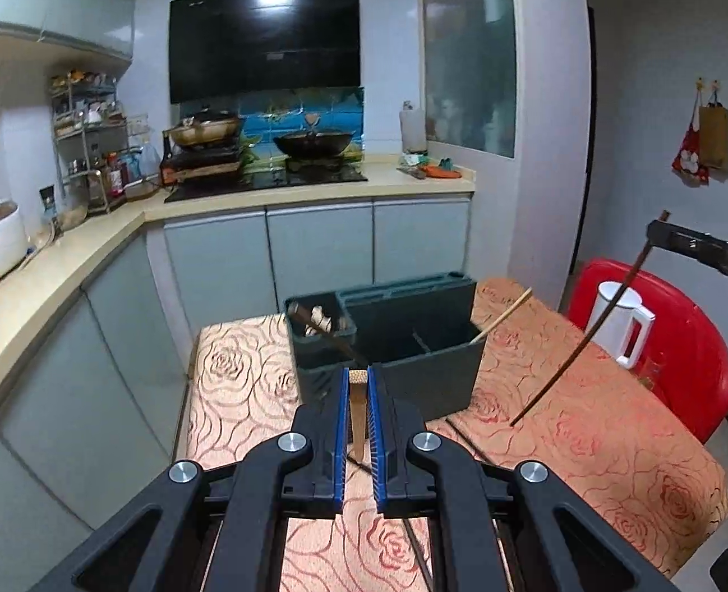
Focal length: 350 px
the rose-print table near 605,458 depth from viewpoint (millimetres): 321
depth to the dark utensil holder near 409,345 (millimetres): 386
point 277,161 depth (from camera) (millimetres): 1494
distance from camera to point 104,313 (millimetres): 705
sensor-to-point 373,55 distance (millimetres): 1365
